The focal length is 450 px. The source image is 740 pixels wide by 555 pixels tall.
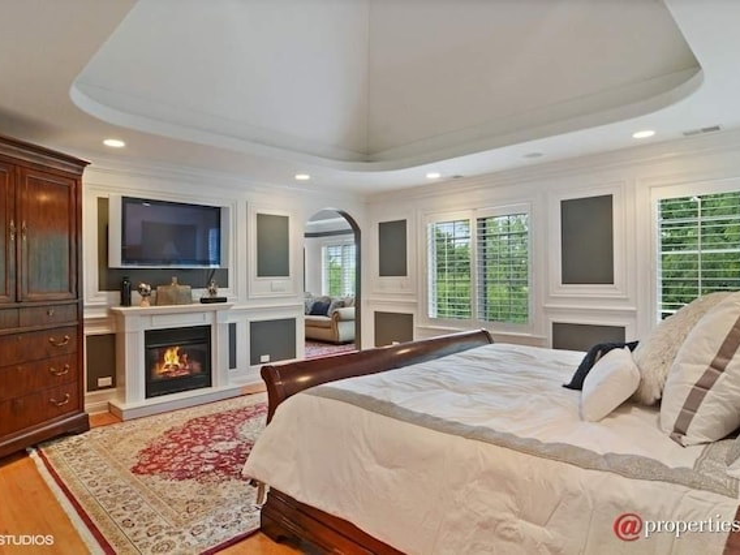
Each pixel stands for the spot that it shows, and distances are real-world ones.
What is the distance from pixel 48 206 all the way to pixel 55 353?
3.76 feet

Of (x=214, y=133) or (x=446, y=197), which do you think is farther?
(x=446, y=197)

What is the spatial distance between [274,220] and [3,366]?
3.26m

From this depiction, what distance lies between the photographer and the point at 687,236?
4.11m

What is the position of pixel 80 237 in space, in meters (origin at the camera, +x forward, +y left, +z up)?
(3.70, 2.42, 0.33)

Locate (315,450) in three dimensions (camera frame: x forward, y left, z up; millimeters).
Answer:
(1942, 235, -745)

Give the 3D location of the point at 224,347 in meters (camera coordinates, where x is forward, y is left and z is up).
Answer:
(4.94, 1.60, -0.77)

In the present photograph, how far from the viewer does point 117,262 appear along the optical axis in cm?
433

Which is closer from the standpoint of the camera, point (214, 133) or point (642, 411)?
point (642, 411)

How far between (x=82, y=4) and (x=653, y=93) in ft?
12.2

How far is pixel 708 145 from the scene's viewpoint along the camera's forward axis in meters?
3.99

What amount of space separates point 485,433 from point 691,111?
10.6 ft

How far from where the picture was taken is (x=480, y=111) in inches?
171

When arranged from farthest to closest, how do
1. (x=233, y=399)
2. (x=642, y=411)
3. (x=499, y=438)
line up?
(x=233, y=399), (x=642, y=411), (x=499, y=438)

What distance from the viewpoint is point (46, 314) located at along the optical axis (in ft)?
11.2

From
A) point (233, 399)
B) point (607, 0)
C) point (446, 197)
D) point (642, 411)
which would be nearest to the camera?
point (642, 411)

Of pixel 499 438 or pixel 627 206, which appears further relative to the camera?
pixel 627 206

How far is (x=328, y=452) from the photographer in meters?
1.88

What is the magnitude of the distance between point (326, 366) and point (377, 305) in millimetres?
4185

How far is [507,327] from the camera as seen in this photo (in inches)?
207

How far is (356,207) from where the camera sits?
21.8 ft

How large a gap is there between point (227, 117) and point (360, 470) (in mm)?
3630

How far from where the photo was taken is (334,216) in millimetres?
10335
